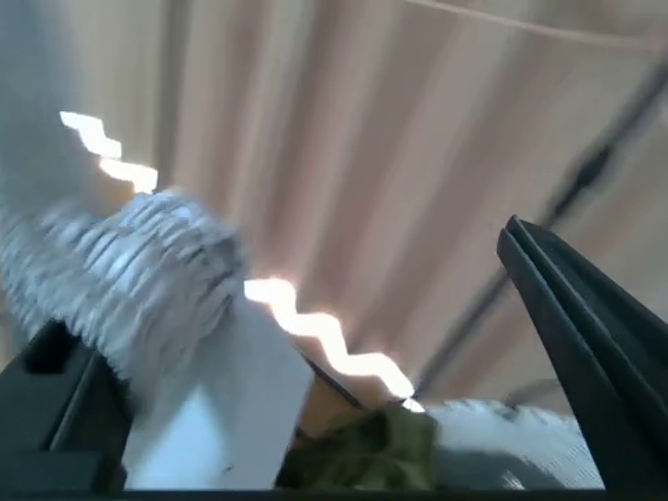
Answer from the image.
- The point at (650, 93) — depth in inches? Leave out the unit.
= 18.4
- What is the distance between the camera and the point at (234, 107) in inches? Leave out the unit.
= 40.4
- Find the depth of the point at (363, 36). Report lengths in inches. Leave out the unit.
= 30.8
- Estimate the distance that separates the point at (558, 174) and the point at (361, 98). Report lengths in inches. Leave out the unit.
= 14.4
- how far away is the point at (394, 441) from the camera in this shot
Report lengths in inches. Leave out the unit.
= 21.5
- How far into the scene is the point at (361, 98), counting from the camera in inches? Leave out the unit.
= 33.6
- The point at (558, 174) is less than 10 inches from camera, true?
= No.
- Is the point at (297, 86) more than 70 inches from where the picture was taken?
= No.
